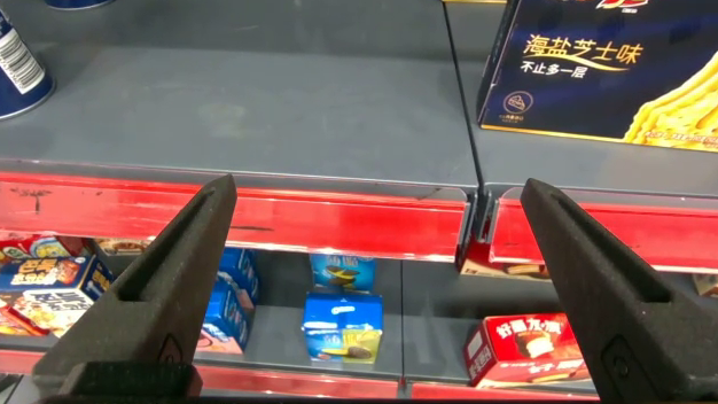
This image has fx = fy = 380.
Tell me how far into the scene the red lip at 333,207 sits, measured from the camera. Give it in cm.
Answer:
22.4 cm
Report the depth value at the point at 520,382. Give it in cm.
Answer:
52.3 cm
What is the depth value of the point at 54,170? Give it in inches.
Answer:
9.1 in
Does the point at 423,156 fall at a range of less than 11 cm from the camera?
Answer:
no
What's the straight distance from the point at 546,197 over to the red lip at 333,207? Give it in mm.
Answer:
134 mm
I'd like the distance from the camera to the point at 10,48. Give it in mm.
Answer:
245 mm
